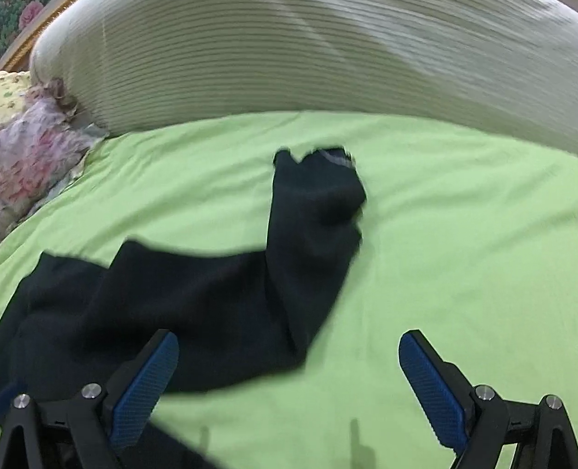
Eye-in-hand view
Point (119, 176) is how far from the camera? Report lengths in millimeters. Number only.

352

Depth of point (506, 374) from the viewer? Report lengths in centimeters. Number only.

13.5

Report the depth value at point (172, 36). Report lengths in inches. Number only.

14.6

